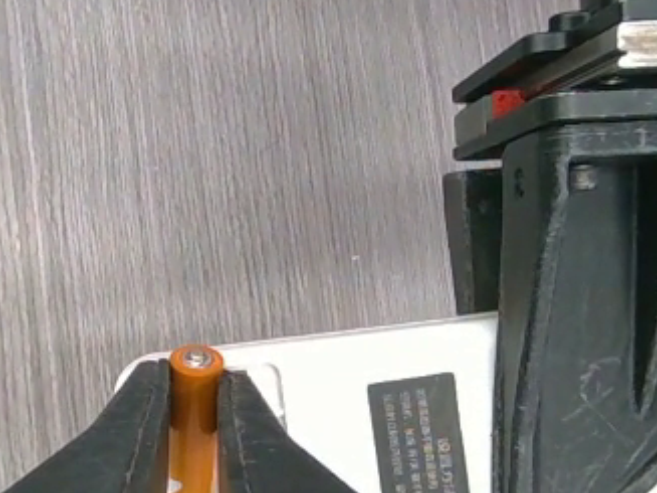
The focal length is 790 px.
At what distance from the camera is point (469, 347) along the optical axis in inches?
6.13

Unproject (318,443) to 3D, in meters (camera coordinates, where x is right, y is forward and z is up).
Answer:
(-0.002, 0.153, -0.038)

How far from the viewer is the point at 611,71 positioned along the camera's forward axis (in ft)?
0.413

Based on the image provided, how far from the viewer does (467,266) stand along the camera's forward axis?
178 millimetres

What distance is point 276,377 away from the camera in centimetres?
15.2

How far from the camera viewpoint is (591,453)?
15.0cm

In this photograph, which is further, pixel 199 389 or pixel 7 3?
pixel 7 3

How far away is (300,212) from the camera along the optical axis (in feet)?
1.206

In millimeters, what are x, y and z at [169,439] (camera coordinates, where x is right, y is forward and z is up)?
(-30, 144, -36)

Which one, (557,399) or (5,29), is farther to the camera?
(5,29)

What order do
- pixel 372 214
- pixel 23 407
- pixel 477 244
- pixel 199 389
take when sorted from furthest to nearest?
pixel 372 214 → pixel 23 407 → pixel 477 244 → pixel 199 389

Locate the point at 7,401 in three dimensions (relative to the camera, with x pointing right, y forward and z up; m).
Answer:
(-0.130, 0.303, -0.063)

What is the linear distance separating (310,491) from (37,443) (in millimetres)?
255

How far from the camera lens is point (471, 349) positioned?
156 mm

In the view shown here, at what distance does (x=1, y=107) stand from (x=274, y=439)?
0.265 meters

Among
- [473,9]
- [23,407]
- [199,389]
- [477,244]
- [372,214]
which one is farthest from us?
[473,9]

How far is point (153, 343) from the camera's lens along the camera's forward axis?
33.1 cm

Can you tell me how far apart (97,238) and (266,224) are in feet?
0.253

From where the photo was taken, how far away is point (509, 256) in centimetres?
14.9

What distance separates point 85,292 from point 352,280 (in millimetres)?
124

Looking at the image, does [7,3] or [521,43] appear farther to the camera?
[7,3]

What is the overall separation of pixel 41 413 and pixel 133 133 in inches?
4.97

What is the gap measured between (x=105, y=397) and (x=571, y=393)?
222mm
